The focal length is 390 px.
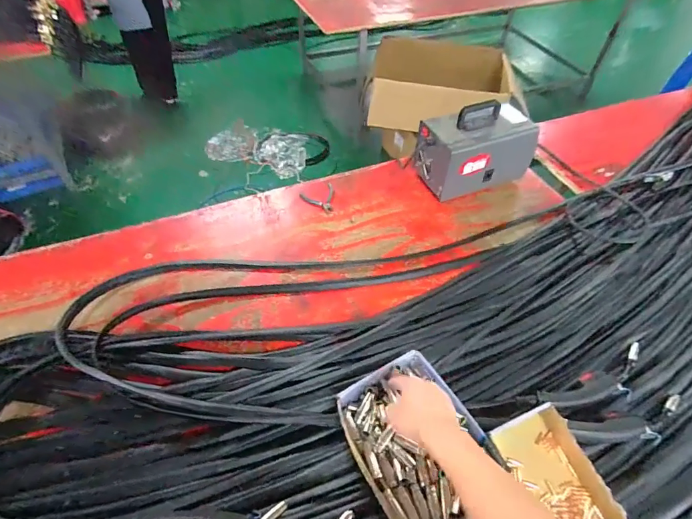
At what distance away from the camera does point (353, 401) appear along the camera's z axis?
0.68 meters

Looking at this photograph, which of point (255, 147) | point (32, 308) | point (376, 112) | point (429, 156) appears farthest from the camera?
point (255, 147)

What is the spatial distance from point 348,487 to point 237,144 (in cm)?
240.7

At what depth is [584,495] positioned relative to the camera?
1.994 ft

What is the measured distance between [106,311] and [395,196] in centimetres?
75.0

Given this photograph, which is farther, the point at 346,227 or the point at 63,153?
the point at 63,153

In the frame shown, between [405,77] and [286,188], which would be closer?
[286,188]

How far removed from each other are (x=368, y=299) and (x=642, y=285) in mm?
647

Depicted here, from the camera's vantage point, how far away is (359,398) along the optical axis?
27.21 inches

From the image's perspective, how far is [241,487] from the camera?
2.108ft

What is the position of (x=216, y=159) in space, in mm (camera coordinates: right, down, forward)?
(-801, -619, 2475)

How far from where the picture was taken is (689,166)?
123.3 centimetres

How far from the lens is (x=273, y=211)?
1071mm

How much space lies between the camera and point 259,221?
1.04m

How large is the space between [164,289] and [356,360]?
463mm

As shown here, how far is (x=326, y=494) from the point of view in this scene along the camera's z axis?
24.46 inches

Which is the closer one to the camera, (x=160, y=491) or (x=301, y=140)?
(x=160, y=491)

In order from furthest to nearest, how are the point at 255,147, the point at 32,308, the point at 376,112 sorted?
1. the point at 255,147
2. the point at 376,112
3. the point at 32,308

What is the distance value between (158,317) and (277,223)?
0.36m

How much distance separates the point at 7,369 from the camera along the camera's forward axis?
738 millimetres

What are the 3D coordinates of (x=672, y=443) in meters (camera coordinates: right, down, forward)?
(0.559, 0.314, 0.655)

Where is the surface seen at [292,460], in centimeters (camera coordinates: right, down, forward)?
(-9.1, 34.3, 67.3)

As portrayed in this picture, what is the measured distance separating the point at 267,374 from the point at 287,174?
68.34 inches
